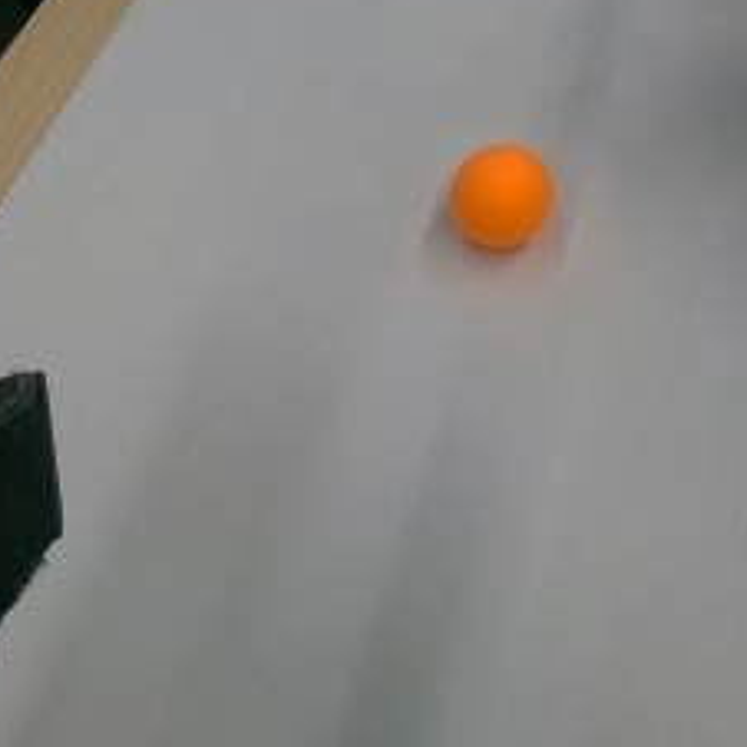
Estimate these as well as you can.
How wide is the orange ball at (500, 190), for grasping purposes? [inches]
1.5 in.
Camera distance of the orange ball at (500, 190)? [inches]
10.6 in.
